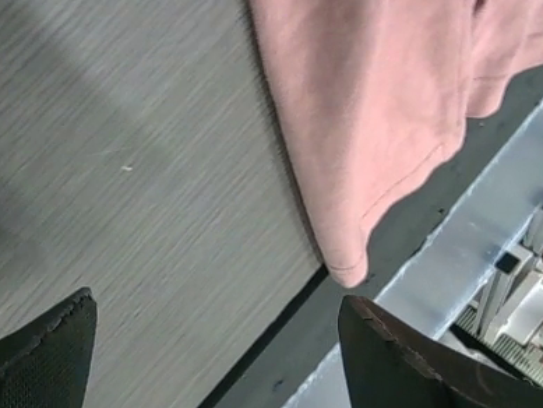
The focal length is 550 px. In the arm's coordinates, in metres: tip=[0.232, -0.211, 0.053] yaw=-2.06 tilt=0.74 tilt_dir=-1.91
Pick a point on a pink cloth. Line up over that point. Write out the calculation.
Pink cloth: at (401, 6)
Where the gripper would land: (127, 218)
Offset right in the image ≈ 0.112 m
Offset up in the image ≈ 0.041 m
Image right, in the arm's axes = (cos(yaw), sin(yaw)) = (cos(-2.06), sin(-2.06)) = (-0.470, -0.883)
Image up, in the arm's axes = (-sin(yaw), cos(yaw)) = (0.883, -0.470)
Move = offset right * image right + offset up * image up = 0.112 * (-0.470, -0.883) + 0.041 * (0.883, -0.470) = (-0.016, -0.118) m
Target = tip + move = (0.232, -0.211) + (-0.016, -0.118) = (0.216, -0.329) m
Distance to move = sqrt((-0.016)^2 + (-0.118)^2) = 0.119 m
Already lined up (within 0.02 m)? 0.119 >= 0.02, so no
